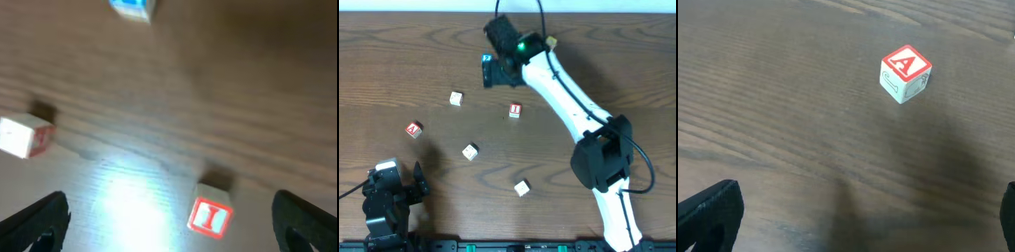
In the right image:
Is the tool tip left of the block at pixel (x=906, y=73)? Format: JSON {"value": true}
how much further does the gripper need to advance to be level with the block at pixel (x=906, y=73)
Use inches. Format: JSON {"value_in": 5.2}
